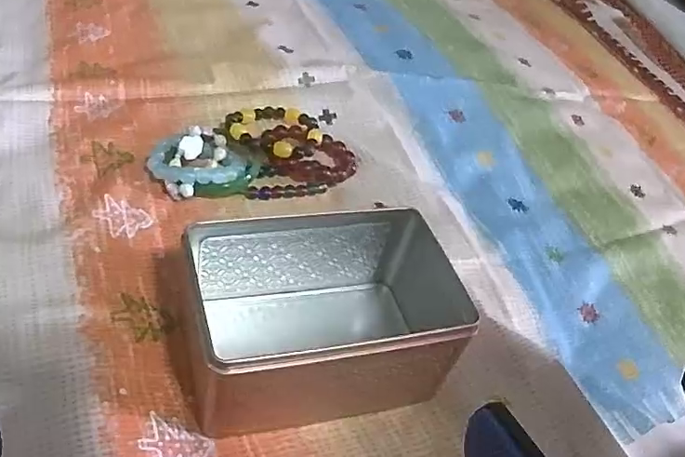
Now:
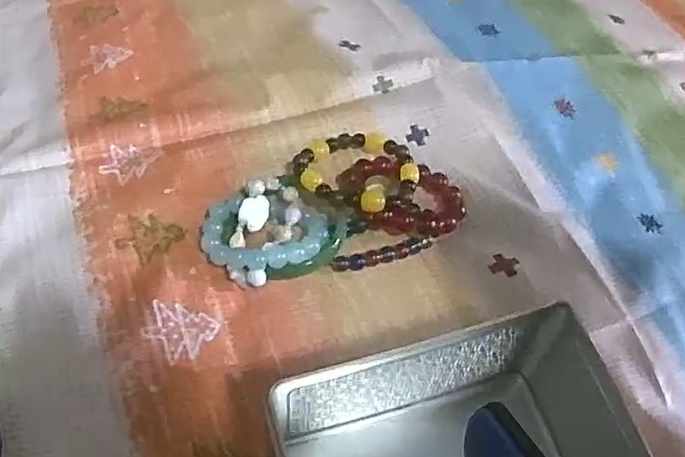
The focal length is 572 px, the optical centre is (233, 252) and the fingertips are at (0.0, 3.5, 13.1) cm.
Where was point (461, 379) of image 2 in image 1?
[339, 277]
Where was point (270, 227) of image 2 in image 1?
[202, 159]
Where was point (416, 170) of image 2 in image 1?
[321, 136]
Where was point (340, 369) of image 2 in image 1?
[240, 227]
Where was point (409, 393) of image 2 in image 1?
[297, 279]
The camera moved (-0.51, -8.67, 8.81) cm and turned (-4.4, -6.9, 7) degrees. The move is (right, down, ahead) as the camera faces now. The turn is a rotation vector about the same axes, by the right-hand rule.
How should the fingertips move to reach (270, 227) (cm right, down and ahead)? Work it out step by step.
In image 1: (202, 159)
Lens distortion: small
Without the rotation = (202, 159) rotated by (4.4, 6.9, -7) degrees = (257, 114)
Disparity in y = 114 − 227 = -113 px
Pixels from centre = 114 − 252 = -138 px
Depth = (focal length × move down − pixels from centre × move ahead) ÷ disparity = (572 × (-8.67) − (-138) × 8.81) ÷ (-113) = (-4959.24 − (-1215.78)) ÷ (-113) = -3743.46 ÷ (-113) = 33.1 cm
Right of the camera = (x − centre x) × depth ÷ focal length = (270 − 233) × 33.1 ÷ 572 = 2.1 cm
Down from the camera = (y − centre y) × depth ÷ focal length = (227 − 252) × 33.1 ÷ 572 = -1.4 cm
Offset = (right, down, depth) − fingertips = (2.1, -1.4, 33.1) − (0.0, 3.5, 13.1) = (2.1, -4.9, 20.0) cm
Between the fingers? no
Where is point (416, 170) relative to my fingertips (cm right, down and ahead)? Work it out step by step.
In image 1: (321, 136)
Lens distortion: small
Without the rotation = (321, 136) rotated by (4.4, 6.9, -7) degrees = (377, 71)
Disparity in y = 71 − 170 = -99 px
Pixels from centre = 71 − 252 = -181 px
Depth = (focal length × move down − pixels from centre × move ahead) ÷ disparity = (572 × (-8.67) − (-181) × 8.81) ÷ (-99) = (-4959.24 − (-1594.61)) ÷ (-99) = -3364.63 ÷ (-99) = 34.0 cm
Right of the camera ≈ 11.4 cm
Down from the camera ≈ -5.0 cm
Offset = (right, down, depth) − fingertips = (11.4, -5.0, 34.0) − (0.0, 3.5, 13.1) = (11.4, -8.5, 20.9) cm
Between the fingers? no
